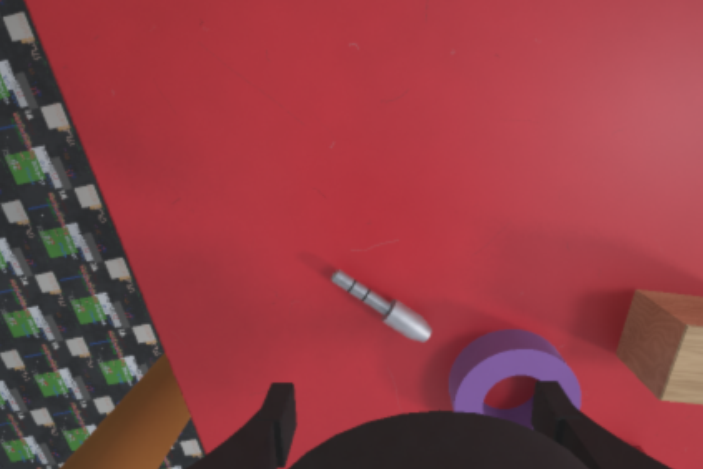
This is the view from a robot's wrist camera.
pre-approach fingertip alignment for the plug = 7 millimeters left, 5 millimeters up
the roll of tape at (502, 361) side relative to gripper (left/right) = right
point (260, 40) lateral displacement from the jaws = 58 millimeters left
